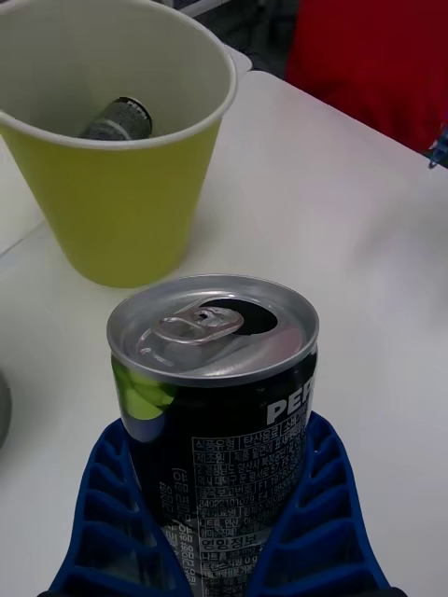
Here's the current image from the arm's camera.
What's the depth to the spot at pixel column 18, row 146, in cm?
The camera is 25.8 centimetres from the spot at pixel column 18, row 146.
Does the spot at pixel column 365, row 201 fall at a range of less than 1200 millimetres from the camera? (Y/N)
Y
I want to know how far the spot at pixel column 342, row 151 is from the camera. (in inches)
Close to 25.1 inches.
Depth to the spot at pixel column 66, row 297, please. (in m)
0.424 metres.
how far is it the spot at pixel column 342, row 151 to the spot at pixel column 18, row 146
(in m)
roughly 0.541 metres
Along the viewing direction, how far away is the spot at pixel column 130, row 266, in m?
The camera is 0.401 metres from the spot at pixel column 130, row 266.
